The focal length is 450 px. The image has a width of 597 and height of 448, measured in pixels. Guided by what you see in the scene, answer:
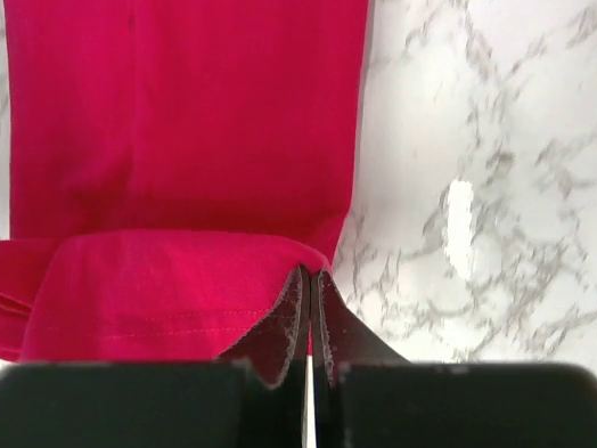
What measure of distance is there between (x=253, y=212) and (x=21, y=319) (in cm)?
11.5

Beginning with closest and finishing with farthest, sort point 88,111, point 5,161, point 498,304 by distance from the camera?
point 498,304
point 88,111
point 5,161

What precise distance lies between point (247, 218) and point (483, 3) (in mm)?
160

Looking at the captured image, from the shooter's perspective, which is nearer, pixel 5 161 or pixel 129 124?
pixel 129 124

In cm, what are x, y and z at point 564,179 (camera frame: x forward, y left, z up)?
(21.5, -13.2, 2.2)

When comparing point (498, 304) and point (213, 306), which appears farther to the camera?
point (498, 304)

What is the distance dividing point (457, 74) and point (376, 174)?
64 millimetres

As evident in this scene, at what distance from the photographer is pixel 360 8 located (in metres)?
0.218

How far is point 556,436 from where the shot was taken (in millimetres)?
30

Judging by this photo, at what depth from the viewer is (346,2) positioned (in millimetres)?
218

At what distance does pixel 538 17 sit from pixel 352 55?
90 mm

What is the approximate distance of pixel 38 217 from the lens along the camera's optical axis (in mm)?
270

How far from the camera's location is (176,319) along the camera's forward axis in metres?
0.173

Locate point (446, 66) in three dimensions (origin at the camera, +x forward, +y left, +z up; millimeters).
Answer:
(217, -73, 78)

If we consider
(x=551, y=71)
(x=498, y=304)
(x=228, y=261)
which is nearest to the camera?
(x=228, y=261)

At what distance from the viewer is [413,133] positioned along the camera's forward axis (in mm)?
226

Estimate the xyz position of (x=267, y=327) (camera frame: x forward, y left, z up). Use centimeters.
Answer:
(9.6, 0.7, -2.2)

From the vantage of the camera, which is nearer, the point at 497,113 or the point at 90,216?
the point at 497,113

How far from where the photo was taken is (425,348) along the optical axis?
0.804 ft

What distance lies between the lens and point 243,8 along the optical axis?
0.736ft

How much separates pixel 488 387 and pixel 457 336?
226mm

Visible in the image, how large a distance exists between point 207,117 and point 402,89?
0.103 m

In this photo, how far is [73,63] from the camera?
0.824ft
